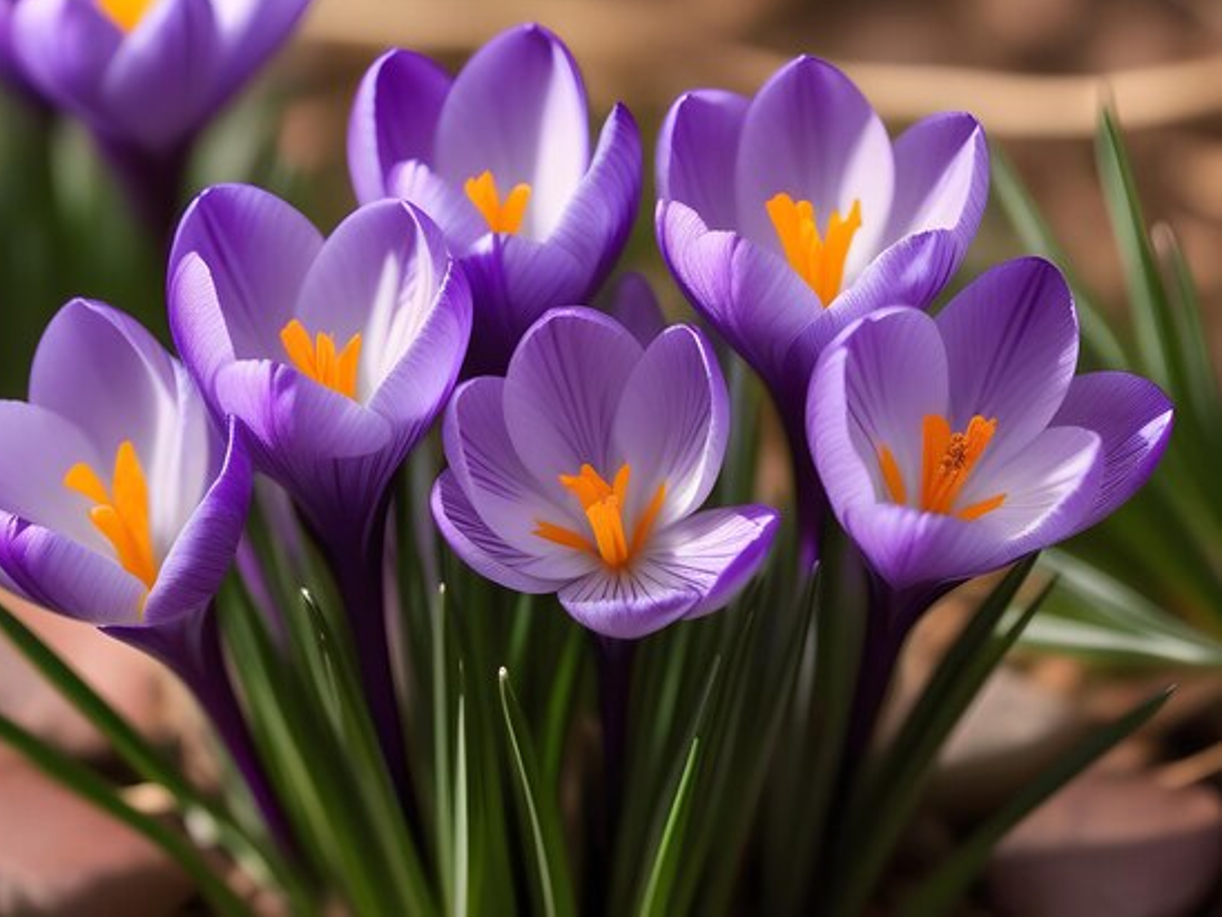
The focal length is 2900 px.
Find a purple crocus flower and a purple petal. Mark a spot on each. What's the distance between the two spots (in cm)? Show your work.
Purple crocus flower: pixel (326, 369), depth ~ 45.8 cm
Purple petal: pixel (995, 534), depth ~ 43.6 cm
Offset across the image ~ 10.5 cm
Depth offset = 45.8 - 43.6 = 2.2 cm
Total distance = sqrt(offset across the image**2 + depth offset**2) = sqrt(10.5**2 + 2.2**2) = 10.7 cm
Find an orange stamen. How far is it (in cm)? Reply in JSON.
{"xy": [121, 509], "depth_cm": 46.8}
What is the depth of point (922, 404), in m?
0.46
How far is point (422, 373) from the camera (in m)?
0.44
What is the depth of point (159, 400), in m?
0.48
